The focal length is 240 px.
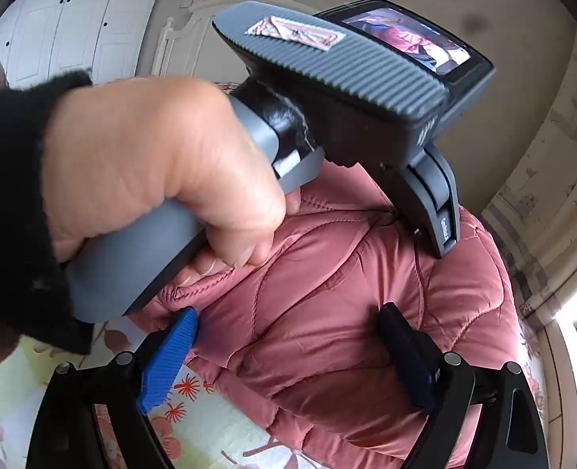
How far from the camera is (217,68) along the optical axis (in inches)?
44.60

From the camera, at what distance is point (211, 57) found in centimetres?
111.4

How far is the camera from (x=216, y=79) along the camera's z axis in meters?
1.168

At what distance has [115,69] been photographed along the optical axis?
1.283 meters

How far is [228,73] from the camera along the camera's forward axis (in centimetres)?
112.0

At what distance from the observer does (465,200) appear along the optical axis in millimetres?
859

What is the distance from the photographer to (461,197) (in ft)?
2.837

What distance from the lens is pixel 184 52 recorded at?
46.19 inches
